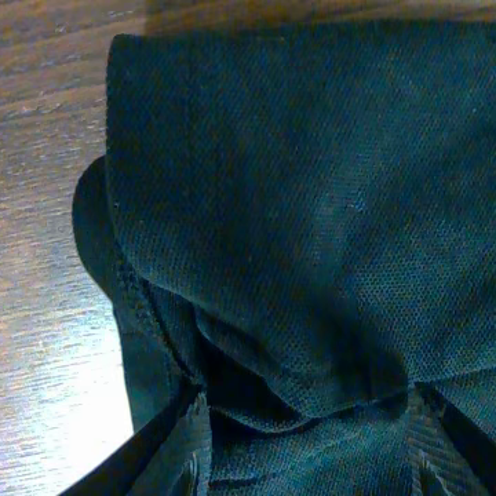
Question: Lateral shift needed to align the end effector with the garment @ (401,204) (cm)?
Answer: right by 2.2 cm

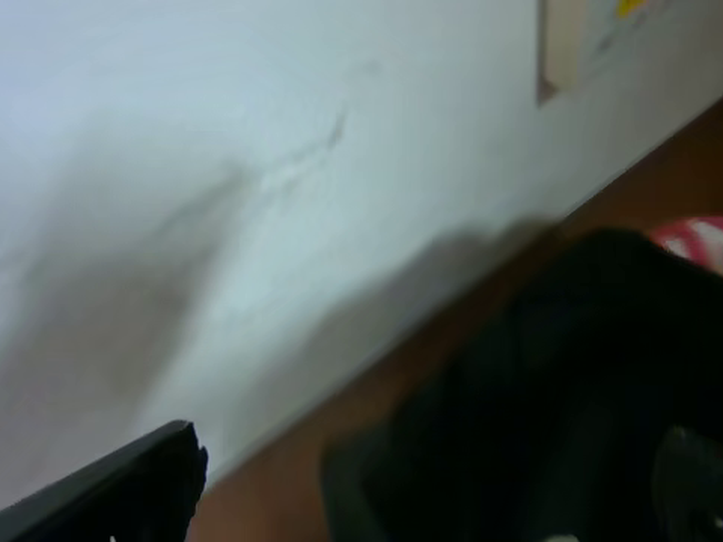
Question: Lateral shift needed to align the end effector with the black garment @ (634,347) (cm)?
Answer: right by 7.3 cm

